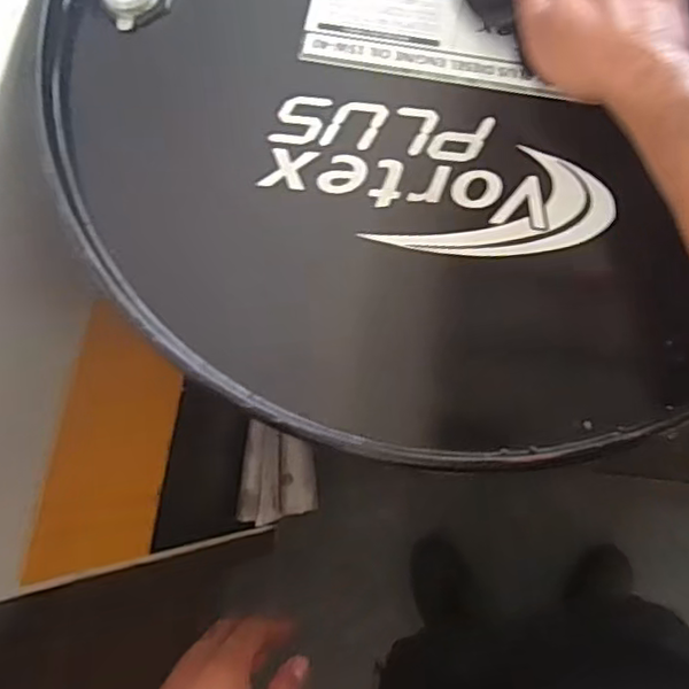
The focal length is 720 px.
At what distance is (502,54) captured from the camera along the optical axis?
0.46 meters

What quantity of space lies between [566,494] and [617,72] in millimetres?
1123

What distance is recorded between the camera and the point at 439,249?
0.45m

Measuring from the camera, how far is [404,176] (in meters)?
0.46

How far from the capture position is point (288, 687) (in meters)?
0.49

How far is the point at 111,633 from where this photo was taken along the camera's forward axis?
997 millimetres

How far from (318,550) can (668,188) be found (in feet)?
4.08

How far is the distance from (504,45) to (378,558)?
1220mm

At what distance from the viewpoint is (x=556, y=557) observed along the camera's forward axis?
1.35 metres

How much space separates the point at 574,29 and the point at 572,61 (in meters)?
0.02

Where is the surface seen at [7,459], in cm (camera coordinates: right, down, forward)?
(-23.7, 7.8, 60.3)

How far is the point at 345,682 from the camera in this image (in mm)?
1456

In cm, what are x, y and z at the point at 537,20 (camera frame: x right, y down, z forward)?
(12.1, -20.4, 41.8)

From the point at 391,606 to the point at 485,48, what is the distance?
125.0 cm

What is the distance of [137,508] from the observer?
835 mm

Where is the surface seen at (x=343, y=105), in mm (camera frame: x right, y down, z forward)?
(2, -160, 470)

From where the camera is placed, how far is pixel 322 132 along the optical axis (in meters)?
0.47

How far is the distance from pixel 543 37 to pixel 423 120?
9.4 centimetres
